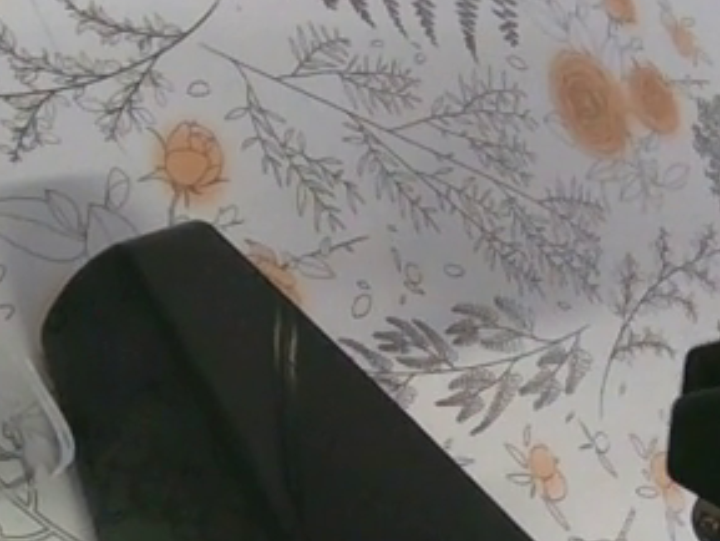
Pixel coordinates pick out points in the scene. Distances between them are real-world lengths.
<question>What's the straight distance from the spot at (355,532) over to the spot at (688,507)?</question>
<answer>Around 20.0 cm.</answer>
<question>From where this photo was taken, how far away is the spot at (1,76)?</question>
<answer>Around 24.4 cm.</answer>
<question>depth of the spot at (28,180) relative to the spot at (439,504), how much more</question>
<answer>Around 3.8 cm.</answer>
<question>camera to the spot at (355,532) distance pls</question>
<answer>Around 18.7 cm.</answer>
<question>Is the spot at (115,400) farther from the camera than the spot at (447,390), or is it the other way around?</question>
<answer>The spot at (447,390).</answer>
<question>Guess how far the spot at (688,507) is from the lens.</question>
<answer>Around 35.3 cm.</answer>
